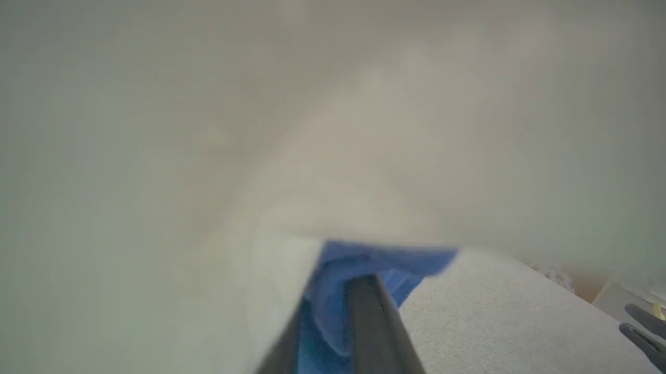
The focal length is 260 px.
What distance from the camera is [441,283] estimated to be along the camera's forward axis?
1.714 ft

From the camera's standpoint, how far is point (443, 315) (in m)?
0.438

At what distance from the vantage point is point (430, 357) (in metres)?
0.358

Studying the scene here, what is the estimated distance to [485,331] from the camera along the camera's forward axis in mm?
412

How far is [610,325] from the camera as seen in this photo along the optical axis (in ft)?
1.491

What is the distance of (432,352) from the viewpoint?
366 millimetres

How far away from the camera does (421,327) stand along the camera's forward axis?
40.8 cm

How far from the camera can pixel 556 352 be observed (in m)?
0.386
